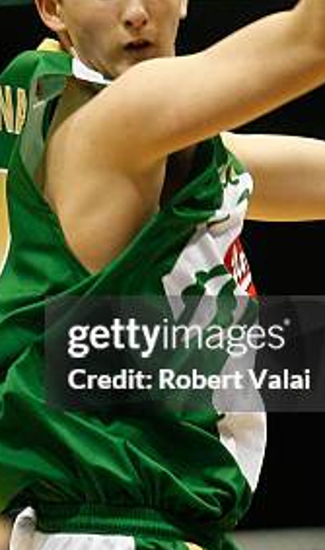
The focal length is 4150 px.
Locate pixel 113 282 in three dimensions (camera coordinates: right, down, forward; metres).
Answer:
(-0.07, 0.01, 6.09)

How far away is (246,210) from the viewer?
22.1 feet

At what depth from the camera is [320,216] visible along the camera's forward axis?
24.2 ft

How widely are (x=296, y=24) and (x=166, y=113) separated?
403mm

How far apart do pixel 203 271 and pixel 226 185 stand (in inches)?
9.2

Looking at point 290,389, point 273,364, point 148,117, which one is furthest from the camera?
point 290,389

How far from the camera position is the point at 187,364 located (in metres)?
6.23

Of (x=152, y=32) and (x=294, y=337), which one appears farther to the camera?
(x=294, y=337)

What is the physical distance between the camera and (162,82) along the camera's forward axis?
5.75 metres

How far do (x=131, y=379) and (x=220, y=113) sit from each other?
2.36 feet

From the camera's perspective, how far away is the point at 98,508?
6.09 meters

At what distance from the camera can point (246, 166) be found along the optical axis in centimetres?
710

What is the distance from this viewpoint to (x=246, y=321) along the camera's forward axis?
6.39m

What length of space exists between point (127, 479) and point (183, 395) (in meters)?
0.23

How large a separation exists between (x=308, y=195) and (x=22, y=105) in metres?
0.98

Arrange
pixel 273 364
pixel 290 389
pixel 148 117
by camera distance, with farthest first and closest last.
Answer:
pixel 290 389, pixel 273 364, pixel 148 117

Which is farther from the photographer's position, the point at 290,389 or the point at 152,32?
the point at 290,389

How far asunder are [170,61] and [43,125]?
1.50ft

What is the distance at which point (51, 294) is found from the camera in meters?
6.20

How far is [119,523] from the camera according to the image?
6.08 meters

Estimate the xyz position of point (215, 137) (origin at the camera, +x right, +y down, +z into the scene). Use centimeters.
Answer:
(8, -21, 636)

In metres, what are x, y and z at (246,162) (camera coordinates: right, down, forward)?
(0.14, -0.19, 7.11)
